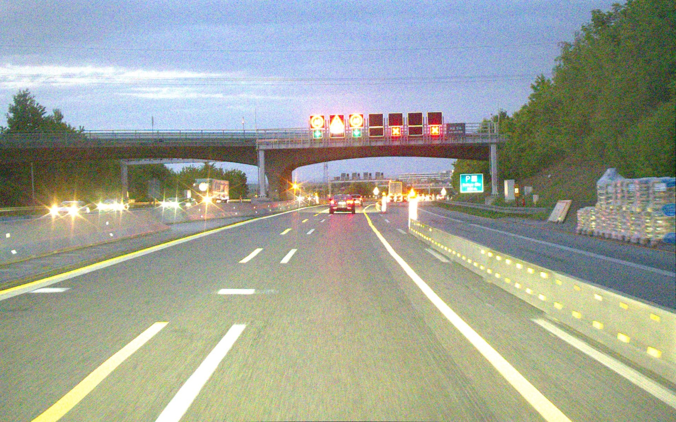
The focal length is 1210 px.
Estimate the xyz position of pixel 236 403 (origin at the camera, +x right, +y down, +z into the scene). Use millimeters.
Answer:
(-724, 1421, 8780)

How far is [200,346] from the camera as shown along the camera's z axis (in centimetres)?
1187

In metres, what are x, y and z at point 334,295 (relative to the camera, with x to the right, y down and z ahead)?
(-0.02, 1.30, 17.79)

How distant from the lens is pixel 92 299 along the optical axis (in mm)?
16978

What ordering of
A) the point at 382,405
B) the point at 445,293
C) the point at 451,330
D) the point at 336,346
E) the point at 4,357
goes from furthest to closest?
the point at 445,293
the point at 451,330
the point at 336,346
the point at 4,357
the point at 382,405

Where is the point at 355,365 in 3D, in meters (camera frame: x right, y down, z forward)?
(0.18, 1.40, 10.68)

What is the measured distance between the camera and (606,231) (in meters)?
39.5

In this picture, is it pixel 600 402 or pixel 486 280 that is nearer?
pixel 600 402

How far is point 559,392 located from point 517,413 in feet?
3.40

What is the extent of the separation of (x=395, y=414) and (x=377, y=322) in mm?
5692

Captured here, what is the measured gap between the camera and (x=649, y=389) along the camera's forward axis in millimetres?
9383

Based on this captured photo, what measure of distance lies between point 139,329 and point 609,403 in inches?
243

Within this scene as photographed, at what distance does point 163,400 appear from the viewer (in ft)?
29.0

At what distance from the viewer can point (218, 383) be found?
9679 mm

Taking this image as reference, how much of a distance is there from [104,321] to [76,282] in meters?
6.07

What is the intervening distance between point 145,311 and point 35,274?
6155 mm

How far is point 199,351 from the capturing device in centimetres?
1154

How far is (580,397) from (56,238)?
20.1m

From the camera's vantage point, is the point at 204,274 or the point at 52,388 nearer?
the point at 52,388

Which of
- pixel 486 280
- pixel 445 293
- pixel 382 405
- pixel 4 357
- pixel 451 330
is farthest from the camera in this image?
pixel 486 280

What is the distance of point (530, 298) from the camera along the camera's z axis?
54.4 feet

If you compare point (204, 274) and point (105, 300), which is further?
point (204, 274)

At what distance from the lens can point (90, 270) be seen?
23.0 metres
